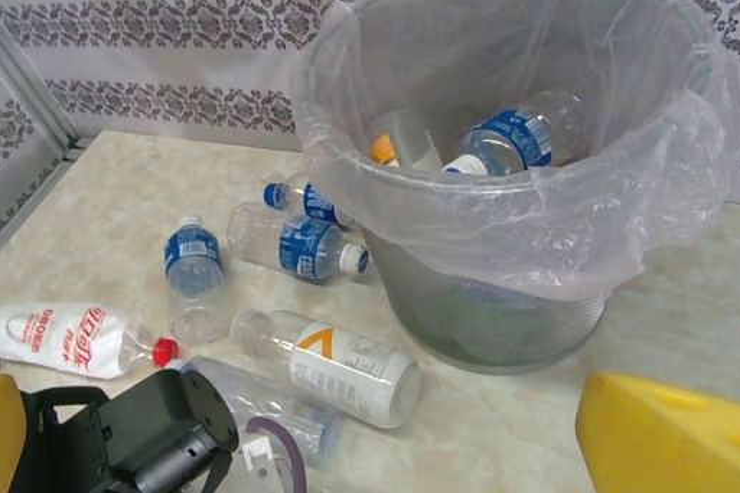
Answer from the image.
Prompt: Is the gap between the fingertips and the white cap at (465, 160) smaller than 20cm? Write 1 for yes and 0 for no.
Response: 0

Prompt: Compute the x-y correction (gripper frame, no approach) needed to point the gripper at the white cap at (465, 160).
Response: right: 13.2cm, then down: 10.2cm

